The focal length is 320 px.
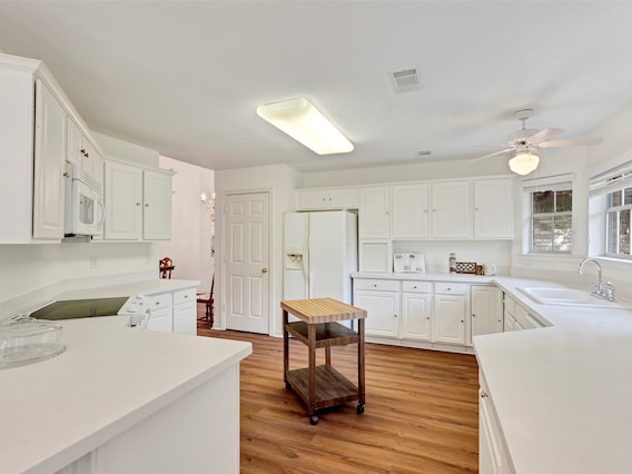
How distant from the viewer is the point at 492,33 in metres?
1.75

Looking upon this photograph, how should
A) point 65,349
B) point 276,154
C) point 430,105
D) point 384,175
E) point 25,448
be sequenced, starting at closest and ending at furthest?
point 25,448
point 65,349
point 430,105
point 276,154
point 384,175

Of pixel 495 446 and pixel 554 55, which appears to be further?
pixel 554 55

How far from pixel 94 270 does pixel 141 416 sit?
2799 mm

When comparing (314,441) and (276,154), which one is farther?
(276,154)

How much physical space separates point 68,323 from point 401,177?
13.8ft

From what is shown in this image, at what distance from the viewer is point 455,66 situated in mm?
2060

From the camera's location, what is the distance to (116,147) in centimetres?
339

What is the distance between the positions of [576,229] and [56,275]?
16.5 feet

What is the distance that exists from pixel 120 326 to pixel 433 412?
2.35 m

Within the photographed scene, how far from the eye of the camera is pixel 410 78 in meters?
2.20

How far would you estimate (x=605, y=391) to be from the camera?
3.36 feet

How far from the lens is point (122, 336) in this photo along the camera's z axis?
4.92 feet

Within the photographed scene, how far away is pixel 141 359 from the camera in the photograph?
1198 mm

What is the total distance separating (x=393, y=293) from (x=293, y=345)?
4.80 ft

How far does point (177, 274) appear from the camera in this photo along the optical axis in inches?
290

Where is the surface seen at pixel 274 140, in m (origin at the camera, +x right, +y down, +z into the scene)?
(-0.46, -1.06, 3.53)

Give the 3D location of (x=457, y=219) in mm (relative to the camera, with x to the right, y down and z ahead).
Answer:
(1808, -222, 4218)

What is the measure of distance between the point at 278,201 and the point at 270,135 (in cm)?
137

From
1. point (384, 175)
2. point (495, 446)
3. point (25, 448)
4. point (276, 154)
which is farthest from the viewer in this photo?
point (384, 175)

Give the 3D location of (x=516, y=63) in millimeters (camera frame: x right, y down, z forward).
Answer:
(1230, -1064, 2040)

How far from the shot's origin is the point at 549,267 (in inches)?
149

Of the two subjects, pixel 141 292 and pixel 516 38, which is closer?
pixel 516 38
